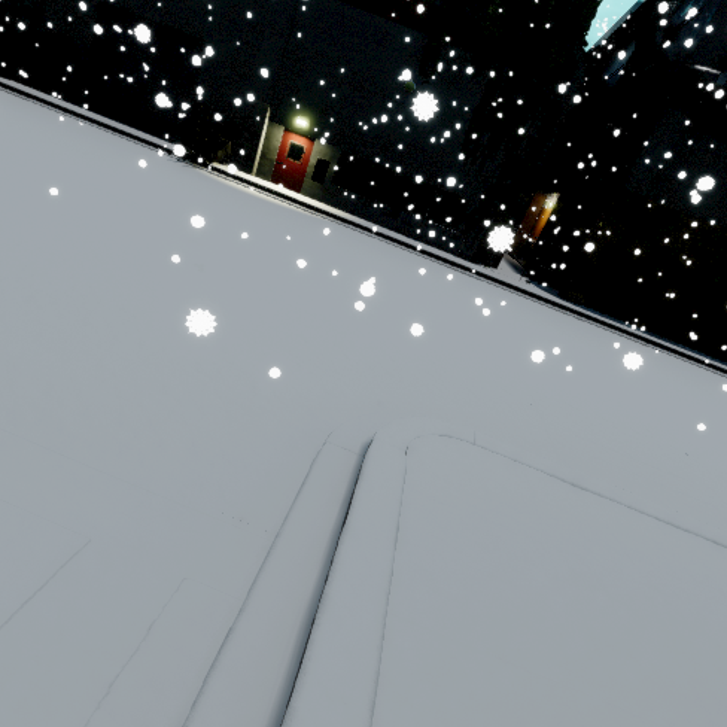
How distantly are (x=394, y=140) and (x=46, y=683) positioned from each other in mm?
21844

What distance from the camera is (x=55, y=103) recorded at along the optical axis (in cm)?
2008

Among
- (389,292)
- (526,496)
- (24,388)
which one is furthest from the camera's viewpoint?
(389,292)

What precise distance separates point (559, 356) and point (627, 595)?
8.77 metres

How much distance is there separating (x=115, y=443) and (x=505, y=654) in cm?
299

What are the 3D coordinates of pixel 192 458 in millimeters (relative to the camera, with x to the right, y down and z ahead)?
(-1324, 736, 3677)

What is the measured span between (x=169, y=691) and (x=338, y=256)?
39.0 feet

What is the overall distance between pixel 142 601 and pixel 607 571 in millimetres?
3396

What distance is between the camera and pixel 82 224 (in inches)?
313

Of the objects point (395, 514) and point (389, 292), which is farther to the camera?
point (389, 292)

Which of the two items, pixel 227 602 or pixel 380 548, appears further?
pixel 380 548

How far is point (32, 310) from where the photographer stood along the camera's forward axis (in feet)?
15.8

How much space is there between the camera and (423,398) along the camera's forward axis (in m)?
6.38

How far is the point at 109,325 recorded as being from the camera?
5126 millimetres

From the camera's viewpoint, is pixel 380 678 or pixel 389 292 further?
pixel 389 292

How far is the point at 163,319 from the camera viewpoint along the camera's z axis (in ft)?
18.8

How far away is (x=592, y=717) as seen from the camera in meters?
2.53

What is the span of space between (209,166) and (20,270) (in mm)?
14848

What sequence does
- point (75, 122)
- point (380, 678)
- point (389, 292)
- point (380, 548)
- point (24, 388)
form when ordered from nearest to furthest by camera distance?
point (380, 678)
point (380, 548)
point (24, 388)
point (389, 292)
point (75, 122)

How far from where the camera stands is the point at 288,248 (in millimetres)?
11944

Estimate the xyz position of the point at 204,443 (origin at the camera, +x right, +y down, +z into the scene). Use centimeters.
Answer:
(-130, 66, 389)

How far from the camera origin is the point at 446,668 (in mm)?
2491

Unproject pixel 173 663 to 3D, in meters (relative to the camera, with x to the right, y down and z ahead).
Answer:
(-0.93, 1.46, 2.29)
